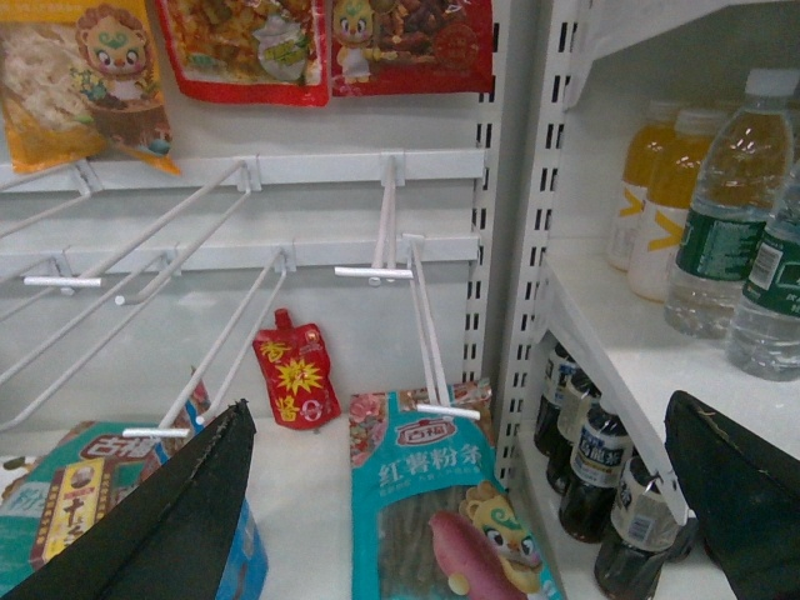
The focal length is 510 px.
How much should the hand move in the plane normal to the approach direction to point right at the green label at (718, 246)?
right by 243 mm, down by 95 mm
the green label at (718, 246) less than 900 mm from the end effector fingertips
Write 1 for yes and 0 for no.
1
